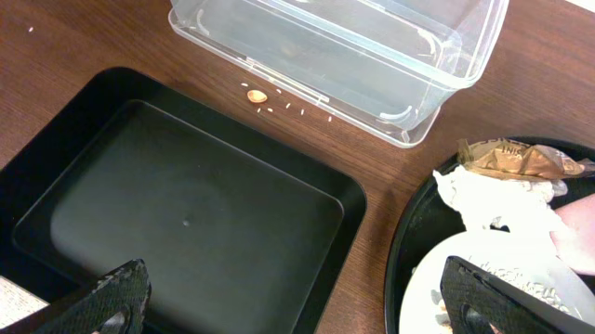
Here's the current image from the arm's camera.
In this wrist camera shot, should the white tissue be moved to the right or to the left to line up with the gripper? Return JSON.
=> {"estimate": "left"}
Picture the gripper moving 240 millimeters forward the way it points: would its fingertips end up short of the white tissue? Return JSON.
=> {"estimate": false}
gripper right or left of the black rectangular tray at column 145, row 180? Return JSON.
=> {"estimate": "right"}
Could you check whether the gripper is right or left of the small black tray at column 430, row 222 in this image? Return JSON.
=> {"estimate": "left"}
